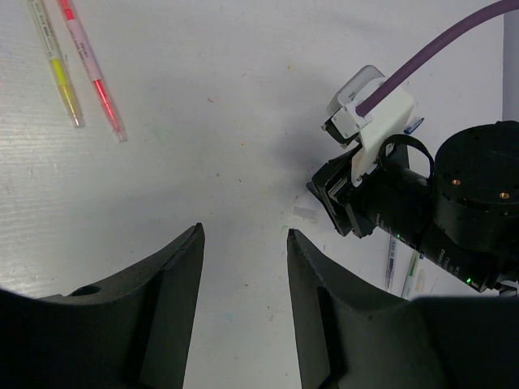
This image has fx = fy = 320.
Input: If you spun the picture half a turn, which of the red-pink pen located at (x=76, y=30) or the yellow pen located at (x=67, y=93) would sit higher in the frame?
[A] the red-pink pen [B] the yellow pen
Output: B
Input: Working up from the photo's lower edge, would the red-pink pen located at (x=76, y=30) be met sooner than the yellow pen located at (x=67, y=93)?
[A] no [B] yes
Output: A
